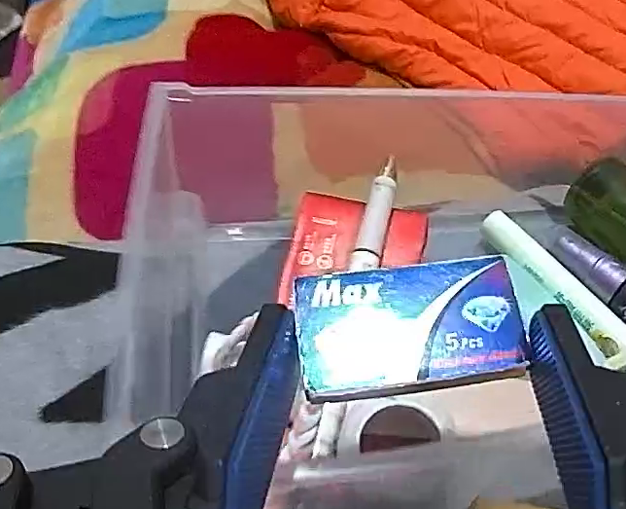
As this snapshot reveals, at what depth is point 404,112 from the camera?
9.78 inches

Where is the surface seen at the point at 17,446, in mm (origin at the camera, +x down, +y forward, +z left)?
(75, 199, 114)

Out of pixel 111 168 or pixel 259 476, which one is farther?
pixel 111 168

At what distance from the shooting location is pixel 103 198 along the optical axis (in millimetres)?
395

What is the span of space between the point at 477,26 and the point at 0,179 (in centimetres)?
43.2

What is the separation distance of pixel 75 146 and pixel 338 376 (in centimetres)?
36.4

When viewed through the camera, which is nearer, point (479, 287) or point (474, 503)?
point (479, 287)

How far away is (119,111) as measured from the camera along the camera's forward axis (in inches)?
16.92

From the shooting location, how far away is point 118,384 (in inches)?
5.72

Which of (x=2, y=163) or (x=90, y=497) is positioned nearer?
(x=90, y=497)

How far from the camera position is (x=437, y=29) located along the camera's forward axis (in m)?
0.503

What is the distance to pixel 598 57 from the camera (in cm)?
46.4

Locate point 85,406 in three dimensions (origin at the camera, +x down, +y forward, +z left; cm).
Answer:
(5.9, 21.2, 8.8)

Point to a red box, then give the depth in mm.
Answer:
[321, 242], 248 mm

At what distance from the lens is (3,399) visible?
21.3 cm

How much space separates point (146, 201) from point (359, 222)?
9.8cm

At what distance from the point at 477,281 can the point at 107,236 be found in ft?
1.032

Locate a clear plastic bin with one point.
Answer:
(185, 164)

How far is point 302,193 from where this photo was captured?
276 mm
